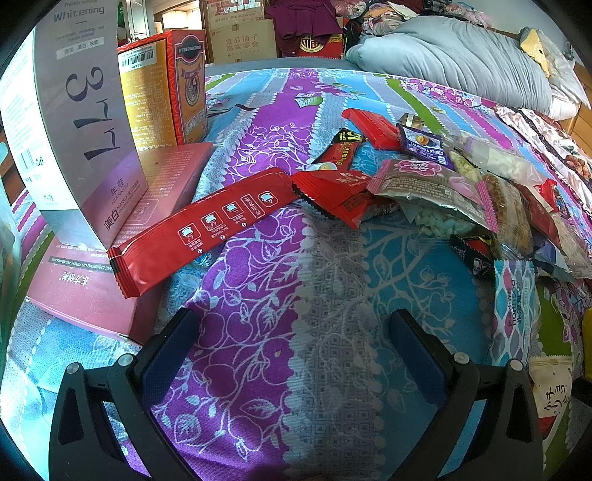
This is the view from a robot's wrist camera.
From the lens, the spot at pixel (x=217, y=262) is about 11.1 cm away.
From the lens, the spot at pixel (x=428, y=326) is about 9.6 cm away.
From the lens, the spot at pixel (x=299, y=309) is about 10.0 cm away.
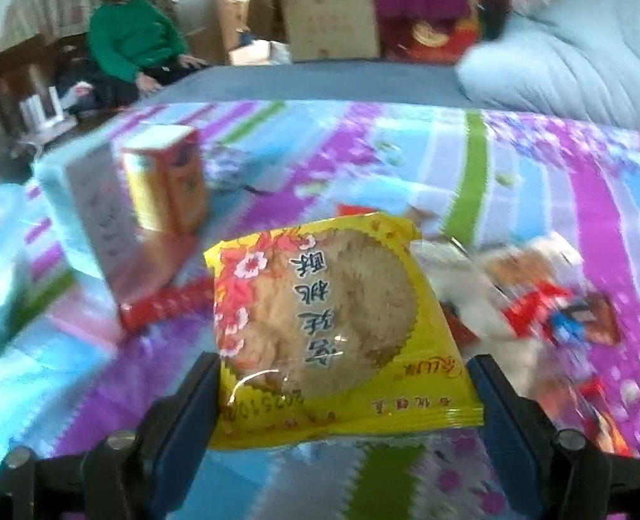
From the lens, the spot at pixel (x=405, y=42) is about 146.7 cm away.
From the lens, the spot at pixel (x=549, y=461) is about 6.2 cm away.
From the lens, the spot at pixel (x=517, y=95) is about 73.2 cm away.
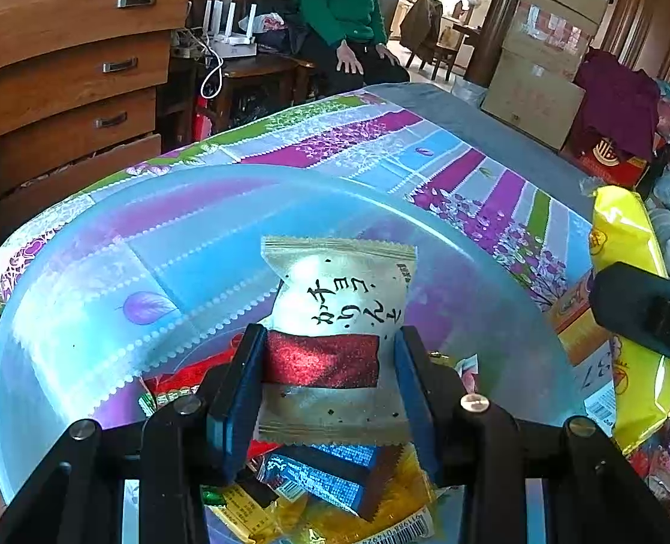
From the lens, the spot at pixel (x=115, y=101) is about 82.9 cm away.
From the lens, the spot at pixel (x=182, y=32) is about 99.3 cm away.
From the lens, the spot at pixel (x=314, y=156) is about 58.2 cm away.
